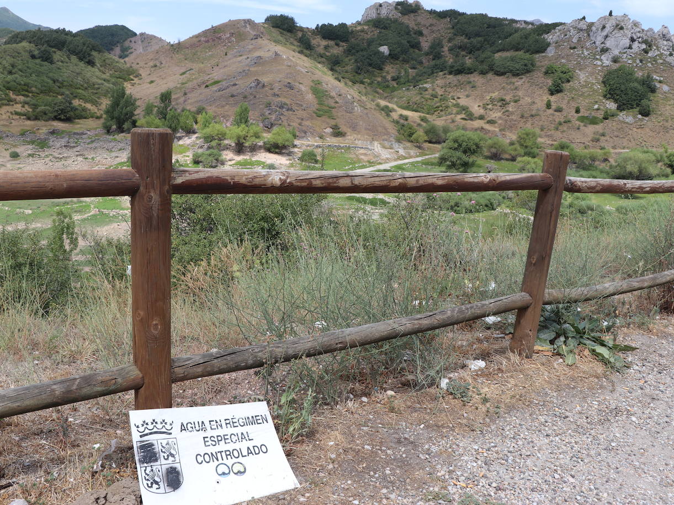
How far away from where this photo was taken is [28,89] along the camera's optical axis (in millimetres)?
56118

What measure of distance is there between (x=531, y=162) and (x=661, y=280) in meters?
29.0

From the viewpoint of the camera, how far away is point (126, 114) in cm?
4508

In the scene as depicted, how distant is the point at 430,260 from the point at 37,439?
2.62 meters

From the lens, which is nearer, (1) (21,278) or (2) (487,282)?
(2) (487,282)

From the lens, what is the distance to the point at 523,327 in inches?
139

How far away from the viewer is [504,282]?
397 centimetres

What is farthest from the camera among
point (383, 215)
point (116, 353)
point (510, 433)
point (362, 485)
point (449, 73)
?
point (449, 73)

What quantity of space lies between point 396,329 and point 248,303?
1052mm

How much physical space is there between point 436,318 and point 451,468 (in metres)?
0.86

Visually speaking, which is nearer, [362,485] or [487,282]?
[362,485]

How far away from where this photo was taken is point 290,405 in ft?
8.82

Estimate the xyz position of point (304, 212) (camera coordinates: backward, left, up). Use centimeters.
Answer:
(-717, 44, 54)

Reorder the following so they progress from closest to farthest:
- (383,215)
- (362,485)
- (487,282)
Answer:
(362,485) → (487,282) → (383,215)

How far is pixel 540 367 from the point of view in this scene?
3505mm

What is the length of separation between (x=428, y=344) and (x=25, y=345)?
112 inches

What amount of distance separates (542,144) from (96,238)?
4678 cm

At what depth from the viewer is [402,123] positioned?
49602mm

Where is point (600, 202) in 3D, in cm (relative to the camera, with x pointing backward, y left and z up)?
(-1688, -828, 159)

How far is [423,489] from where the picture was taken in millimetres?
2236

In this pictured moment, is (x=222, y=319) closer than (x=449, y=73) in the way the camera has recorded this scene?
Yes

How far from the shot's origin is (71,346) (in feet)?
12.1

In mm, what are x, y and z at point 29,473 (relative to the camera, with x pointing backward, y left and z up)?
(-2158, 1264, -911)
